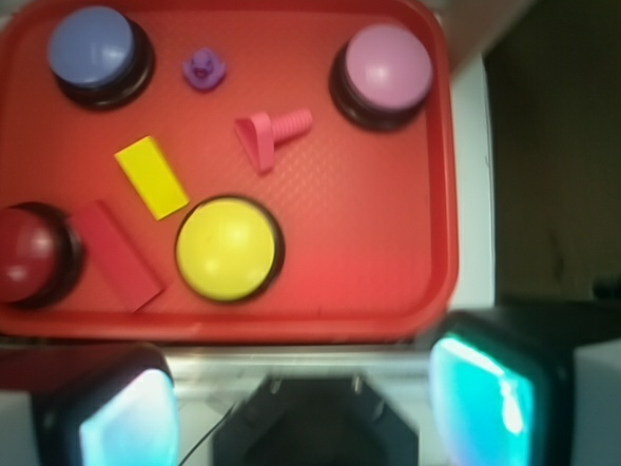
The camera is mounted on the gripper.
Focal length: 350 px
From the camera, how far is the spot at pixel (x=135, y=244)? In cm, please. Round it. 27 cm.
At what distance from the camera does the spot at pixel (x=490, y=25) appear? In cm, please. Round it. 23 cm.
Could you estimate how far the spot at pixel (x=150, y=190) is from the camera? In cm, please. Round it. 26 cm.
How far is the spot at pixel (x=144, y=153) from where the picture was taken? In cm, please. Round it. 26 cm.
